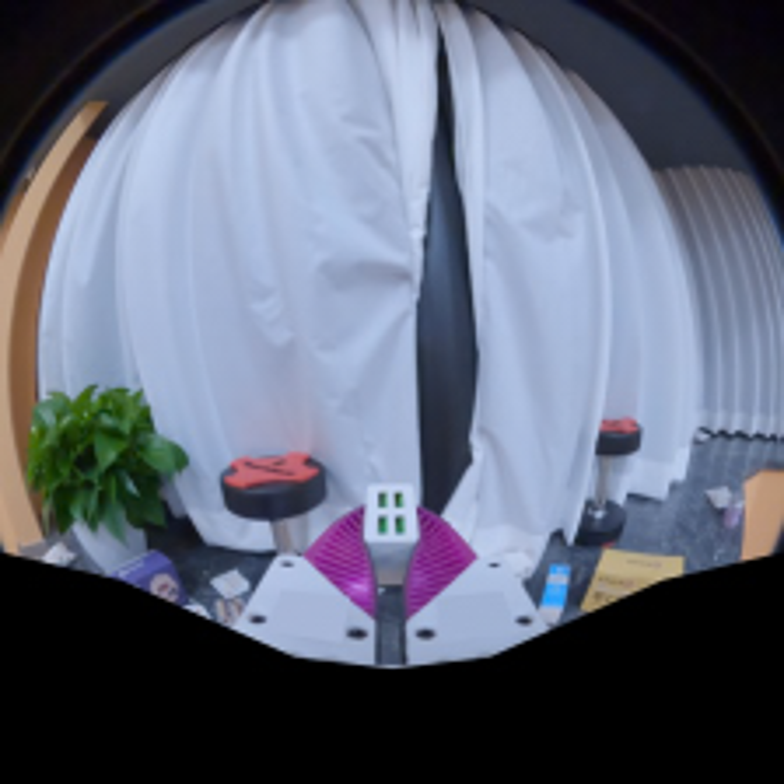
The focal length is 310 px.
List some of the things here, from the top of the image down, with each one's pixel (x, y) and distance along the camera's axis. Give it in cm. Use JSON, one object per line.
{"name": "white curtain", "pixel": [533, 211], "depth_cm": 36.0}
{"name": "red and black stool", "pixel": [278, 491], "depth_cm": 35.7}
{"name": "red and black stool", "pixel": [600, 523], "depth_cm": 51.4}
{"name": "blue and white box", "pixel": [554, 600], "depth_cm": 33.7}

